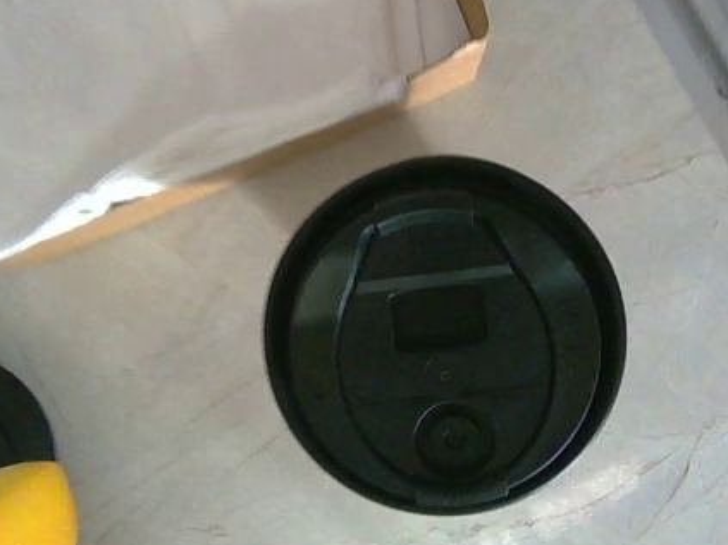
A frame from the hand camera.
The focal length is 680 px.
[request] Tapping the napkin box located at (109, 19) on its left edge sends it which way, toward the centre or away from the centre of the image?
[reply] toward the centre
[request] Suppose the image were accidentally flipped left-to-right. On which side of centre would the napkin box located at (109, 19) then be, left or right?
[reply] right
